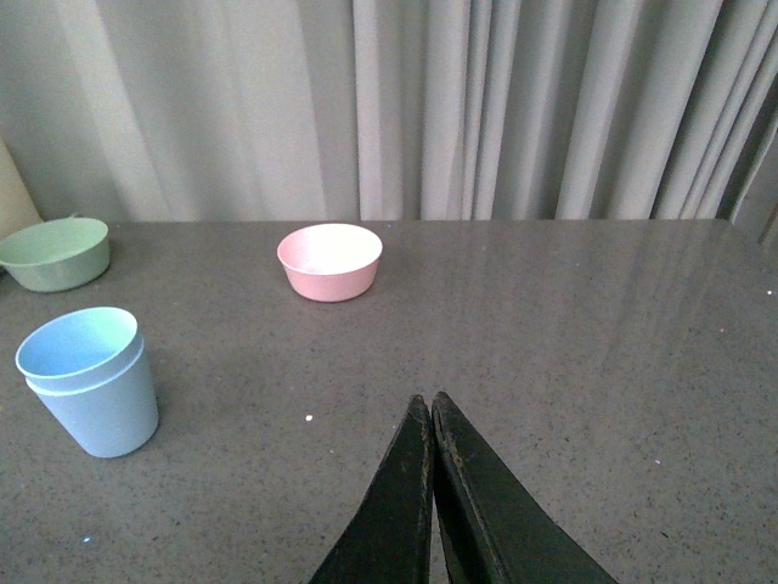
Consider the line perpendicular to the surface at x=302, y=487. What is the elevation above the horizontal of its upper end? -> 90 degrees
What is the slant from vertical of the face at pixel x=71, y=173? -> 5 degrees
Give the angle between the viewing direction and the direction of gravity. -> 57 degrees
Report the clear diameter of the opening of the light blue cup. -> 6.9 centimetres
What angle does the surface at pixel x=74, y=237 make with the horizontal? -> 39 degrees
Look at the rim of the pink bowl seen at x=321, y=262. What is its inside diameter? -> 11.5 centimetres
